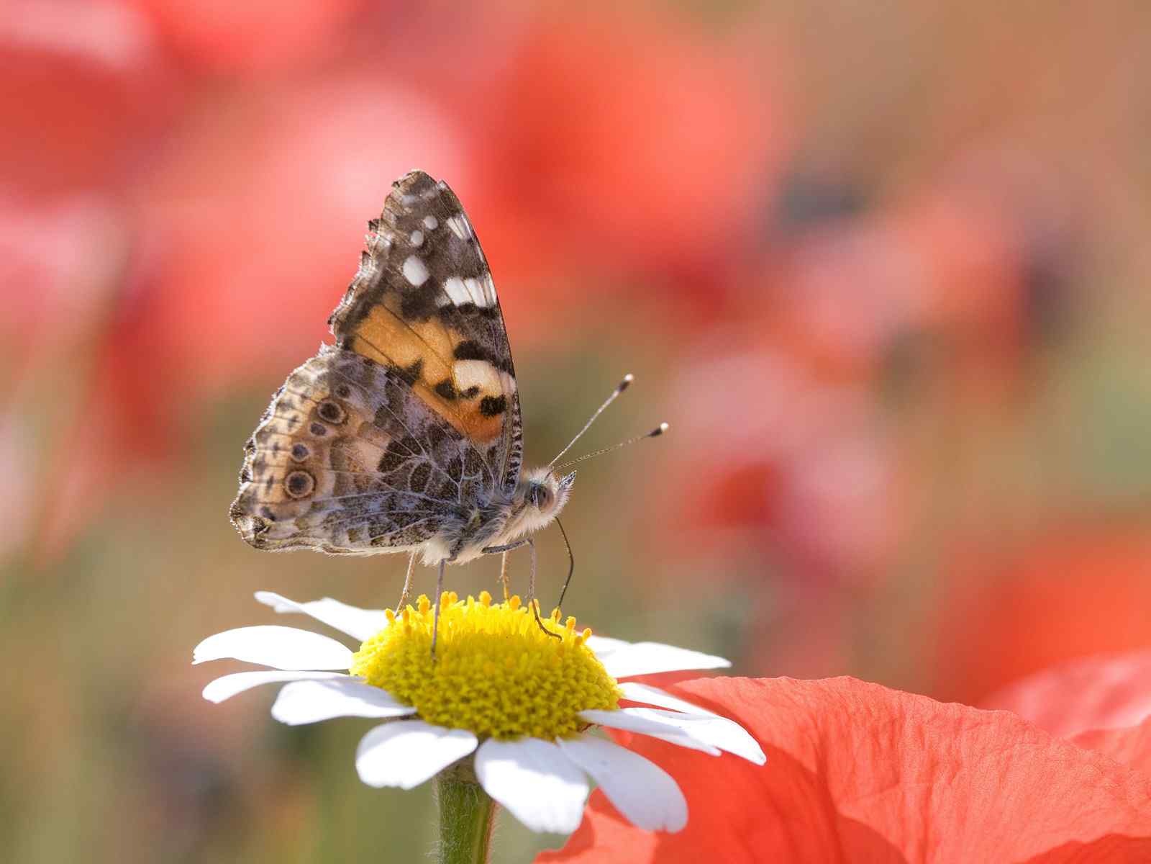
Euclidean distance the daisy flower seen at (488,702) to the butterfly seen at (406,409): 4.3 cm
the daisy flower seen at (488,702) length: 4.3 cm
